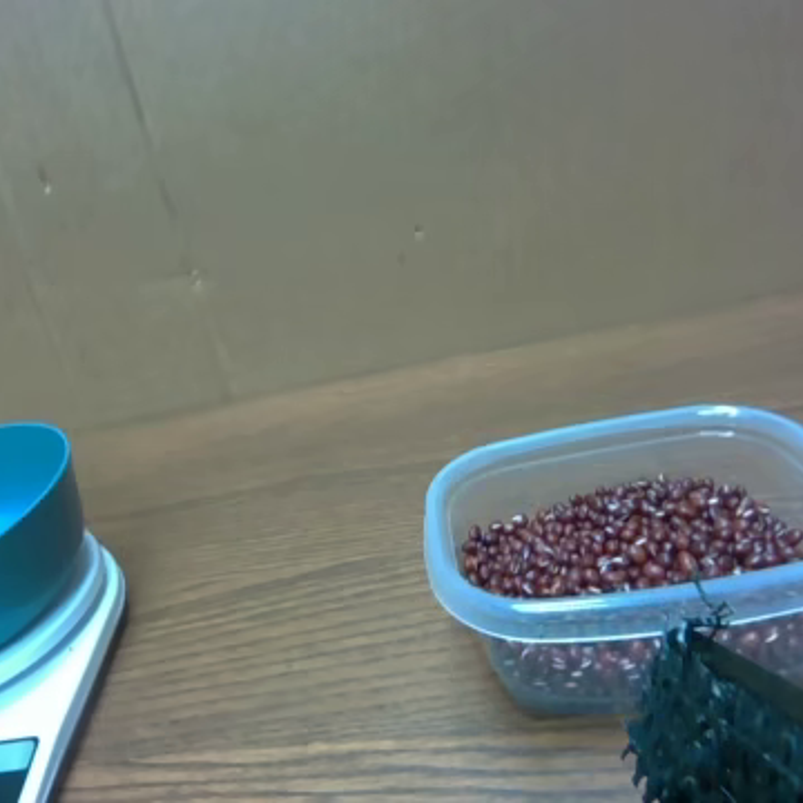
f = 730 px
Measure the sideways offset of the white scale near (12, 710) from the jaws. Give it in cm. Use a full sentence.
The lateral shift required before the jaws line up with the white scale near (12, 710) is 13.9 cm left.
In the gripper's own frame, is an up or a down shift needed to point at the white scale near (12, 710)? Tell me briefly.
You'd move down.
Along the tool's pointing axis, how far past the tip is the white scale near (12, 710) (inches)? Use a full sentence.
In the pointing direction, the distance still to close between the jaws and the white scale near (12, 710) is 7.0 in.
